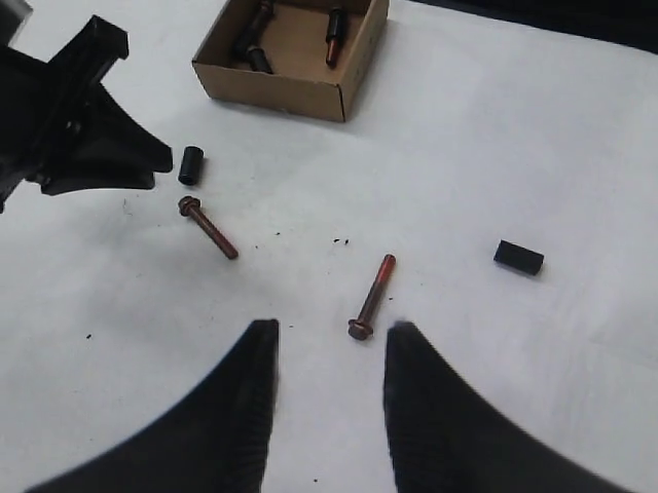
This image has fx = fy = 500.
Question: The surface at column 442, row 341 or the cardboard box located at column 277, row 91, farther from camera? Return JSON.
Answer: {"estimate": "cardboard box located at column 277, row 91"}

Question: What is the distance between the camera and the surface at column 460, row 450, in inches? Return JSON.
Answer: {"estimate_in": 2.8}

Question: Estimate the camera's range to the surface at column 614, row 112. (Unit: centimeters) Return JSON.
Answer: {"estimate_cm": 46.1}

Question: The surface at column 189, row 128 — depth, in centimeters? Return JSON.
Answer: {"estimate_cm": 50.8}

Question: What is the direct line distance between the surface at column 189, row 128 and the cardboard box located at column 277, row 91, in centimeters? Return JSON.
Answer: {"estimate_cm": 10.2}

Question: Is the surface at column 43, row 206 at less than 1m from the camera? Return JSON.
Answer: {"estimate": true}

